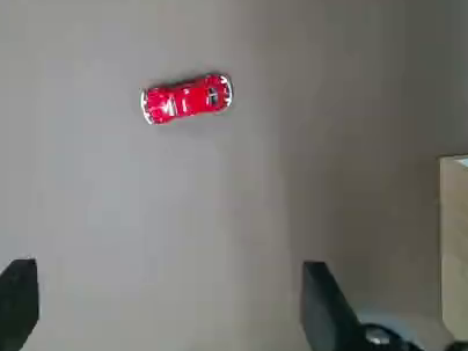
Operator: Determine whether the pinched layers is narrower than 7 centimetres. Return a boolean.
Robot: Not in this picture
